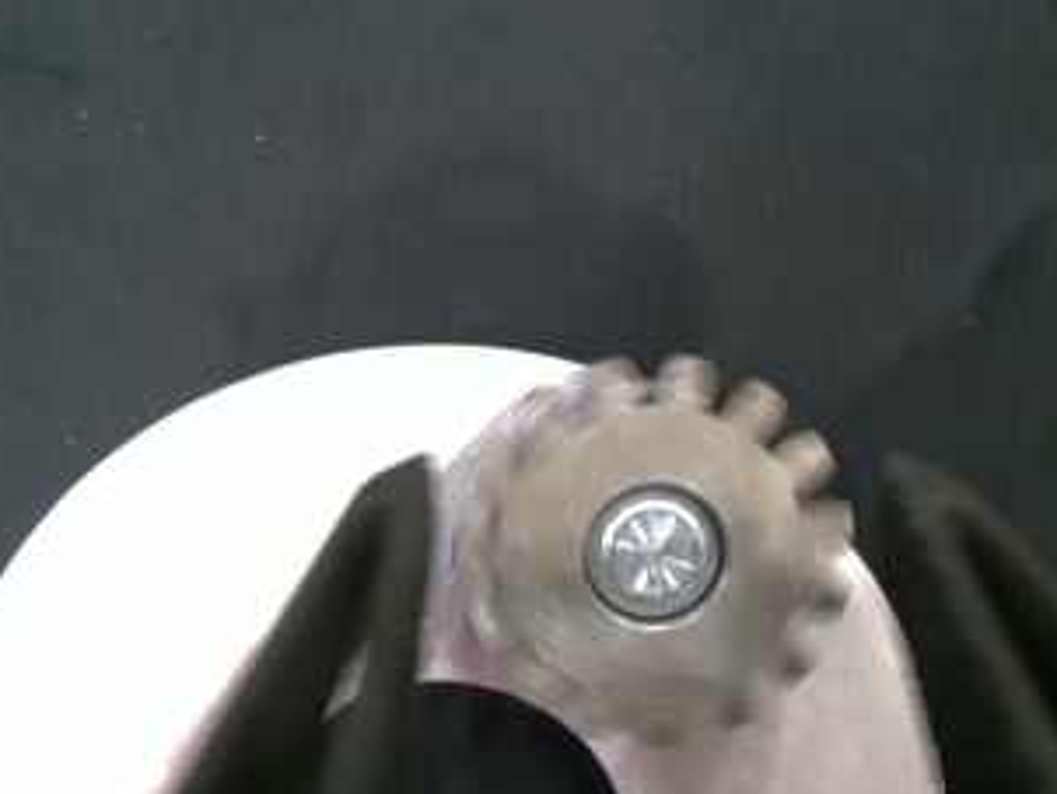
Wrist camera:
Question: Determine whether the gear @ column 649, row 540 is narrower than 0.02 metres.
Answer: no

